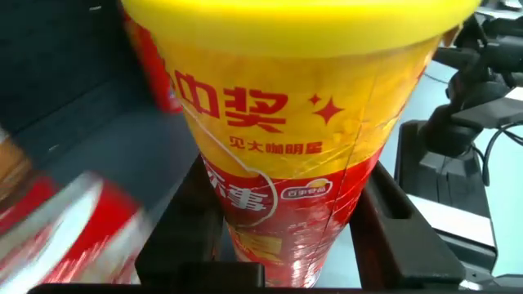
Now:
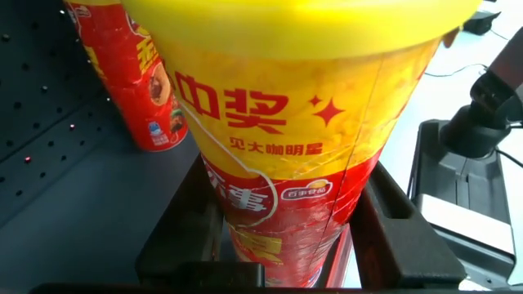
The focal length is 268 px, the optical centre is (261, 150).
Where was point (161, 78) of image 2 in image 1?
hidden
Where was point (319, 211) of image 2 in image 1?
on the gripper
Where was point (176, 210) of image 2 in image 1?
on the gripper
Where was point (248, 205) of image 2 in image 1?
on the gripper
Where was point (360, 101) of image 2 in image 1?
on the gripper
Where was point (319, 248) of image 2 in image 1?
on the gripper
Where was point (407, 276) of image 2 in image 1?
on the gripper
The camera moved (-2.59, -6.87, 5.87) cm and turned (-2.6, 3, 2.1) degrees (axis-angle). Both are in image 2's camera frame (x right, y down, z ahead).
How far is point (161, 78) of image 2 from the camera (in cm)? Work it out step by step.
Same point in image 1: hidden, so can't triangulate
Estimated depth ≈ 25.9 cm
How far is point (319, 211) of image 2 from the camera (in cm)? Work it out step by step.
Same point in image 1: it moves with the camera, so can't triangulate
Estimated depth ≈ 7.7 cm
